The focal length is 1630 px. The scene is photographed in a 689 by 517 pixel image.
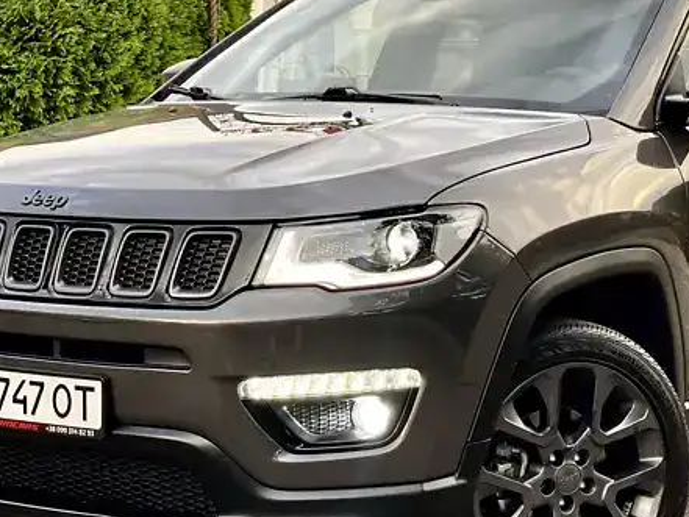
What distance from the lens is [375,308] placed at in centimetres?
353

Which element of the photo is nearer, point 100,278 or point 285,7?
point 100,278

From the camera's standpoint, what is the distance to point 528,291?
379 centimetres

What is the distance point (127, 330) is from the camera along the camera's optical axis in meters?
3.54

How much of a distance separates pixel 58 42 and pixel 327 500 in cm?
944

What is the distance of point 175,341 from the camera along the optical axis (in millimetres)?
3502

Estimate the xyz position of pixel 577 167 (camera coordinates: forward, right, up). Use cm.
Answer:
(405, 58, 23)

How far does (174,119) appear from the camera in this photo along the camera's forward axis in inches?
178

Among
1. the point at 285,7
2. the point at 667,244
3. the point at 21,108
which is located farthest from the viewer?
the point at 21,108

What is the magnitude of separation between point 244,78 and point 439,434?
6.31 feet

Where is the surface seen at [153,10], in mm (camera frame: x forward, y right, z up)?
(13157, -1526, 1993)

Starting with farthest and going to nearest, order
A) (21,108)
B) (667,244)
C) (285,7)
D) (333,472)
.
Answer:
(21,108) > (285,7) > (667,244) > (333,472)

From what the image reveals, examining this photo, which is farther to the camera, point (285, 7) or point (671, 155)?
point (285, 7)

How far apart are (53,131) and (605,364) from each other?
1.63 m

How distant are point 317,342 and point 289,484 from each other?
0.32m

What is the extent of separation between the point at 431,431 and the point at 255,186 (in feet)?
2.19

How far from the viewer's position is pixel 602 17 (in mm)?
4719

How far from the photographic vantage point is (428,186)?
3.68 meters

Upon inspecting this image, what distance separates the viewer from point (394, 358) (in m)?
3.56

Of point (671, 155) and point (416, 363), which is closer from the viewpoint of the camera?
point (416, 363)

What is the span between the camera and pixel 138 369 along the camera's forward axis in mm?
3550

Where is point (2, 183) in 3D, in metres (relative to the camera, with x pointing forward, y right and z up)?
(3.89, -0.80, 0.18)

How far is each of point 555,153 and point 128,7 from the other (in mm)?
9426
